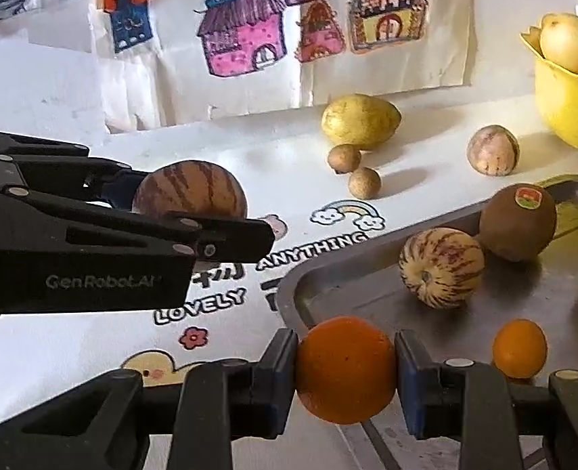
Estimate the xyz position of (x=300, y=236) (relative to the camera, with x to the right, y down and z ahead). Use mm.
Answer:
(9, 1, 391)

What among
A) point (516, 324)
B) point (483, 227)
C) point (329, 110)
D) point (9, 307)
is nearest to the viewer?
point (9, 307)

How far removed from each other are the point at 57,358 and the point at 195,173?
0.20 m

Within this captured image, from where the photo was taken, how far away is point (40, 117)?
1.419 feet

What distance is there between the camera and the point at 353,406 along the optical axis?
0.12 meters

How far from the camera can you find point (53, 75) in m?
0.41

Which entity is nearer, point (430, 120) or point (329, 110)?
point (329, 110)

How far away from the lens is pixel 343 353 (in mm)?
126

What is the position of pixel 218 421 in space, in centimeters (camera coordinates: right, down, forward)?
(-1.2, 2.9, 7.5)

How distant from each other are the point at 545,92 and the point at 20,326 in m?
0.50

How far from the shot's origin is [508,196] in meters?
0.33

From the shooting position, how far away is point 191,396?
83 mm

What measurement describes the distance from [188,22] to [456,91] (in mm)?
298

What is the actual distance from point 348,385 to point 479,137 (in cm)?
35.5

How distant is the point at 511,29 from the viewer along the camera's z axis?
19.25 inches

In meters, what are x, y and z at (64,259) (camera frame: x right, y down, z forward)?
(-0.059, 0.007, 0.125)

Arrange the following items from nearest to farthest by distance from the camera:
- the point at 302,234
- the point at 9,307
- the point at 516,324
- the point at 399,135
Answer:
the point at 9,307
the point at 516,324
the point at 302,234
the point at 399,135

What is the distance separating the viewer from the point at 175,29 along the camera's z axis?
16.30 inches

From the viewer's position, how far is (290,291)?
13.01 inches

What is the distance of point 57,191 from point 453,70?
0.44 m

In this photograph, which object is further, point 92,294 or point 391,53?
point 391,53

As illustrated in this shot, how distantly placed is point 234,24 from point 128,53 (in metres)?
0.10

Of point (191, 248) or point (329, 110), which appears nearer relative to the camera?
point (191, 248)
